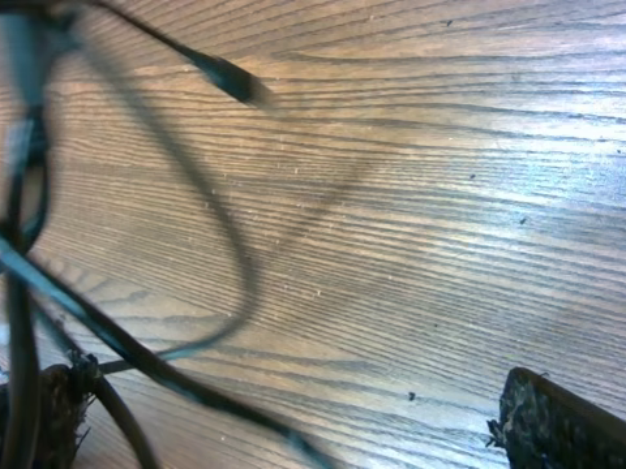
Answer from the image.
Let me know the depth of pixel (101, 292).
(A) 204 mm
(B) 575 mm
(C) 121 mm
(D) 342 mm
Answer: D
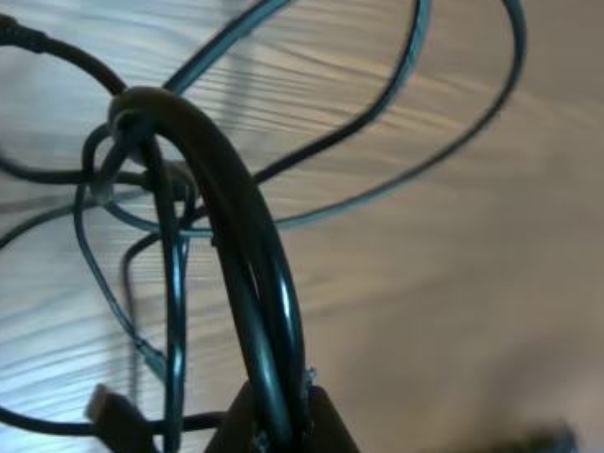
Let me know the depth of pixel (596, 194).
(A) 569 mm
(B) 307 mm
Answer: A
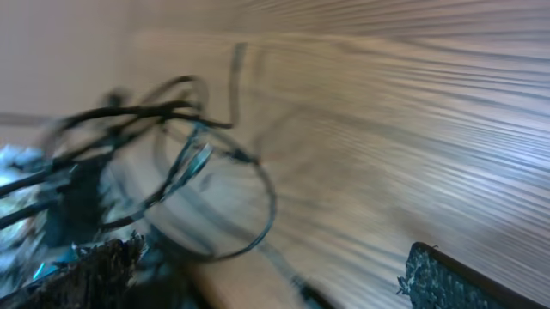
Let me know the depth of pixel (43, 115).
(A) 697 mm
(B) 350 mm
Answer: A
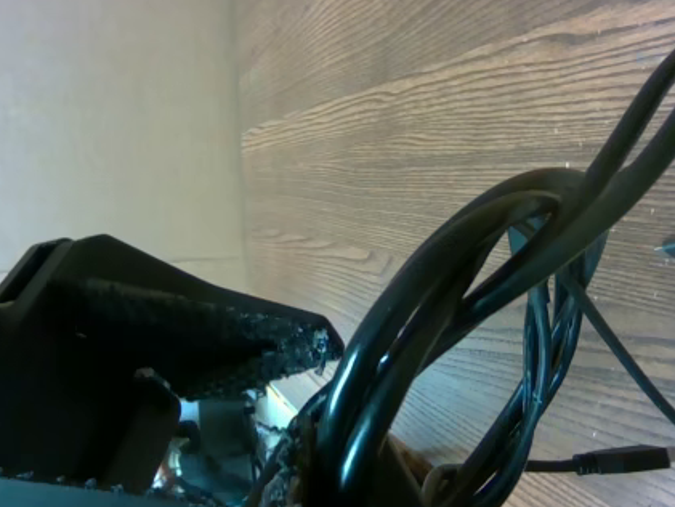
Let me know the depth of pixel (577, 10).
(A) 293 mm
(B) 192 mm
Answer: A
